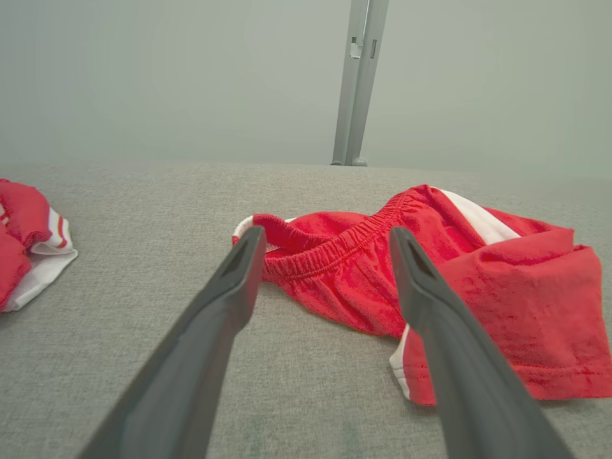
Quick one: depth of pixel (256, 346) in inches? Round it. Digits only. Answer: 8
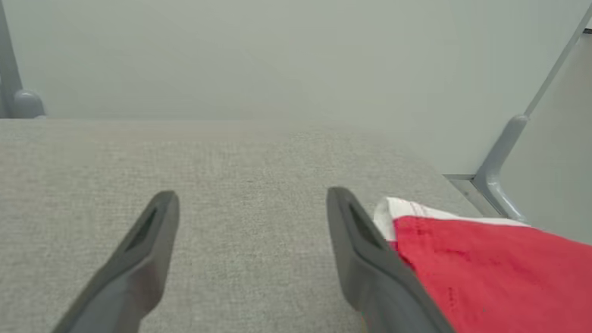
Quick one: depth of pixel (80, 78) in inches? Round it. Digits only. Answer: 22
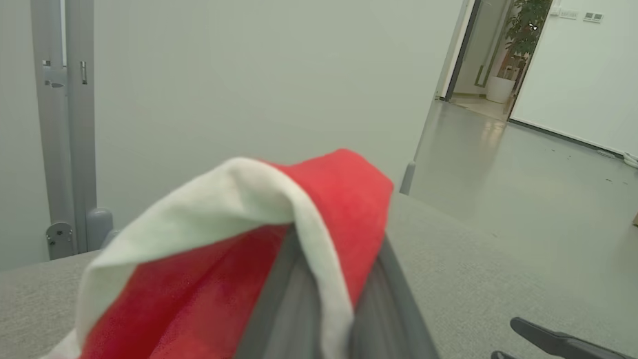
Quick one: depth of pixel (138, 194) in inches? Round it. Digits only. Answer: 25
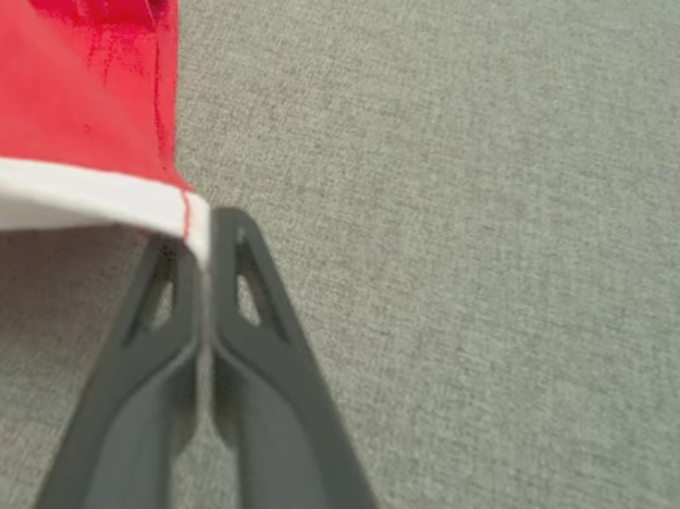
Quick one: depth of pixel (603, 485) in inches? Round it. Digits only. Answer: 6
